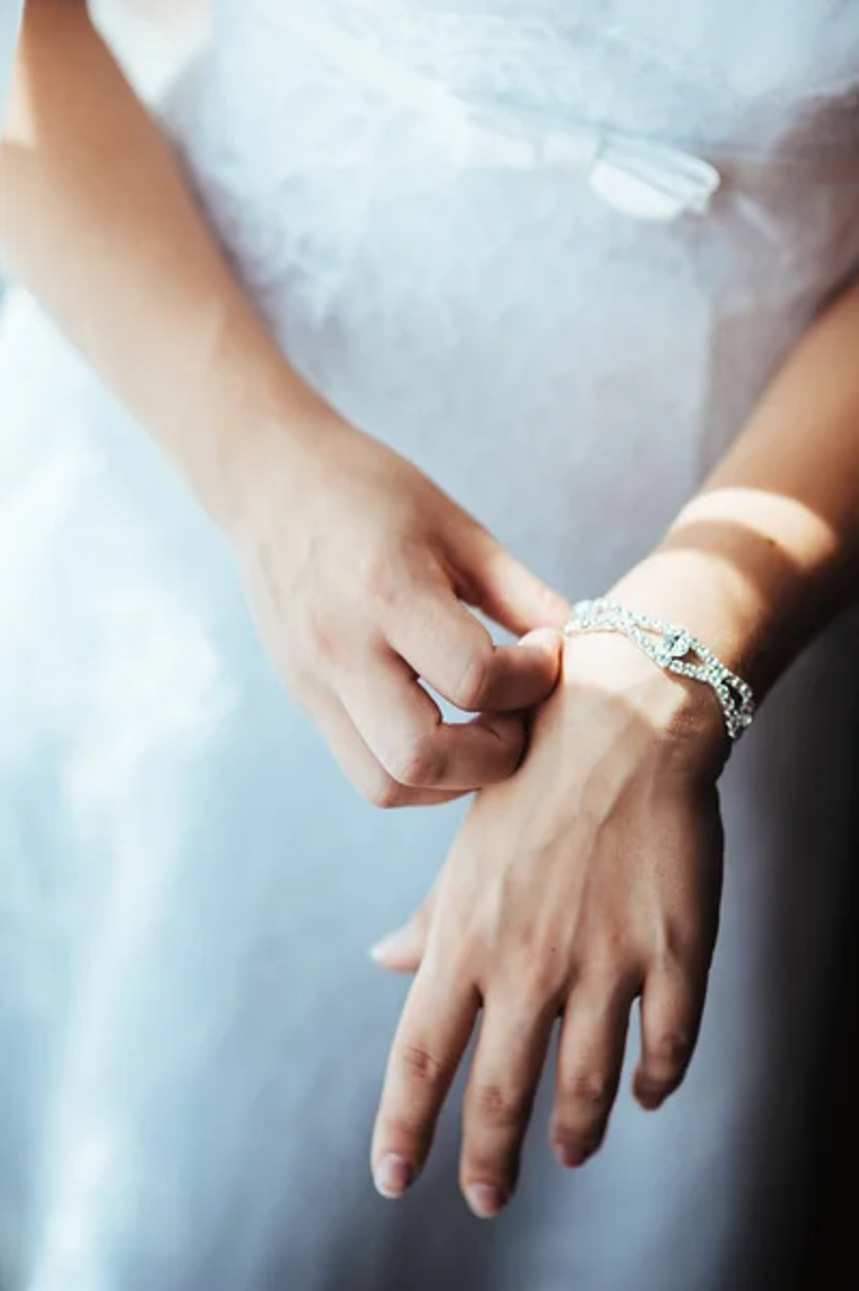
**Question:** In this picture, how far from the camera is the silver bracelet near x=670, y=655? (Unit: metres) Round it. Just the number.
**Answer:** 0.64

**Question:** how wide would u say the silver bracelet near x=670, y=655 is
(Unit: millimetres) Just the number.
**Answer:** 13

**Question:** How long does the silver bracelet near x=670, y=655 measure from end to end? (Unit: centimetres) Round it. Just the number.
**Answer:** 6

